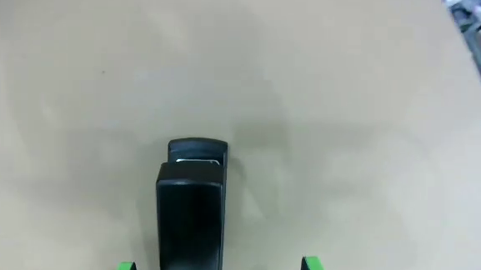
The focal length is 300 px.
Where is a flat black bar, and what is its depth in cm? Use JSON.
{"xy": [190, 249], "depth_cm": 12.5}
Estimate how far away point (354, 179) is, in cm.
16.8
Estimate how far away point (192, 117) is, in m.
0.162
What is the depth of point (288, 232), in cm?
17.6
